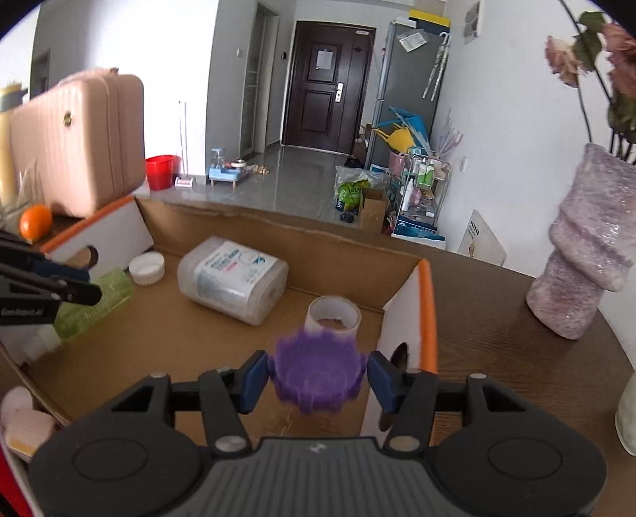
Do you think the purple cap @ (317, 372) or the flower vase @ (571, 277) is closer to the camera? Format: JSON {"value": "purple cap"}
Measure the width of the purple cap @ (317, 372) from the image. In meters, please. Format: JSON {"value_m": 0.042}
